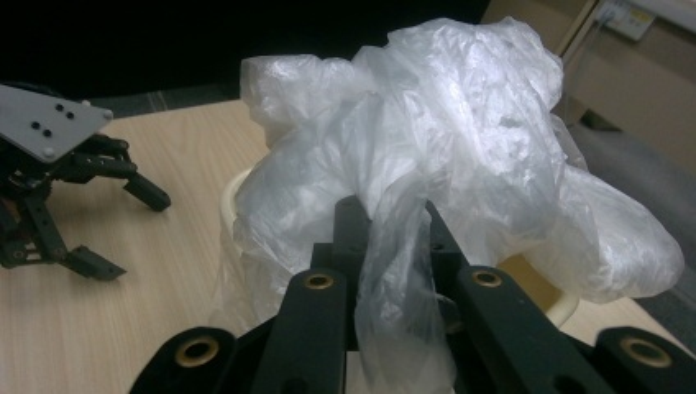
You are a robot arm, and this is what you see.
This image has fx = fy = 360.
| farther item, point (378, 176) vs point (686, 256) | point (686, 256) |
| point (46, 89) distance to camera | 238mm |
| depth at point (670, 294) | 1180mm |
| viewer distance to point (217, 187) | 382mm |
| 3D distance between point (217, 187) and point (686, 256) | 1682mm |
